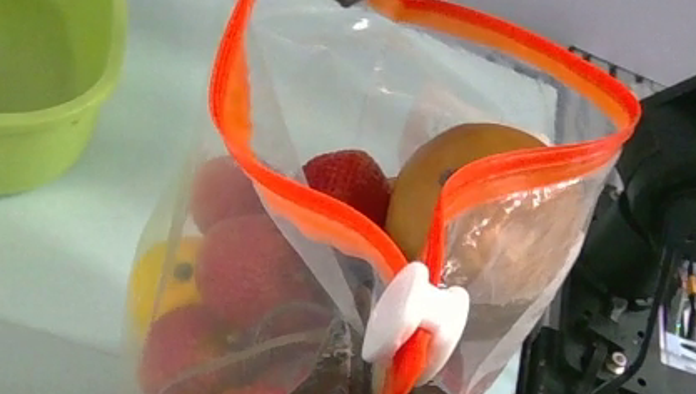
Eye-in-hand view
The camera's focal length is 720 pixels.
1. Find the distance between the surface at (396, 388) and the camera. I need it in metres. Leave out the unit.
0.102
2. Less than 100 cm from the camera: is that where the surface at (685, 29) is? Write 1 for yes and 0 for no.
1
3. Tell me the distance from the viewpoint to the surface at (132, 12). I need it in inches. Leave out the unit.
23.4
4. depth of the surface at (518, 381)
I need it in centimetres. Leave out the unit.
43.7
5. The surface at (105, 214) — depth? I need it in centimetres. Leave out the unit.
44.4
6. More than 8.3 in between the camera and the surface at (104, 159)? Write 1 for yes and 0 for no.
1
